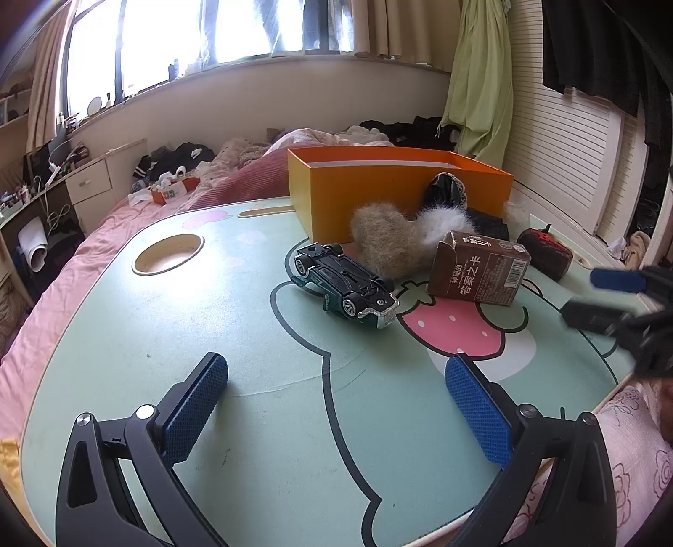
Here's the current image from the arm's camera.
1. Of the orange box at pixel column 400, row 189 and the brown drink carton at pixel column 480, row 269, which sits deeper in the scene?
the orange box
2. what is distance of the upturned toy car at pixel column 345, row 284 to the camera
13.6 centimeters
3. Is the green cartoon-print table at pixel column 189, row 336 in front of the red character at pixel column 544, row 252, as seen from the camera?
yes
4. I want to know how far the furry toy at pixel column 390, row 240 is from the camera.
15.8 centimeters
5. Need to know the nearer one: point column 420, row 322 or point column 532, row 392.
point column 532, row 392
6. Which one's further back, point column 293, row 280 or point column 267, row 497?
point column 293, row 280
